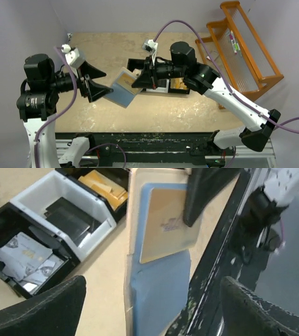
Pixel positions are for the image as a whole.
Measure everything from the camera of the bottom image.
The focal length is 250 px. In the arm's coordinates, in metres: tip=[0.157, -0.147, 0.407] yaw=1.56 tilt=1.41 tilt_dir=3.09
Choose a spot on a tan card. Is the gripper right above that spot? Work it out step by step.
Tan card: pixel (164, 219)
Spot straight below the gripper: (142, 308)
Error right in the image ≈ 0.009 m
Error up in the image ≈ 0.057 m
Image right, in the arm's axes = (cos(yaw), sin(yaw)) = (cos(1.56), sin(1.56)) = (0.011, 1.000)
Image up, in the arm's axes = (-sin(yaw), cos(yaw)) = (-1.000, 0.011)
Move = error right · image right + error up · image up = 0.009 · (0.011, 1.000) + 0.057 · (-1.000, 0.011) = (-0.057, 0.010) m
New position = tip + move = (0.157, -0.147) + (-0.057, 0.010) = (0.100, -0.137) m
Distance to move = √((-0.057)² + 0.010²) = 0.058 m
Lined up (within 0.02 m)? 0.058 ≥ 0.02, so no
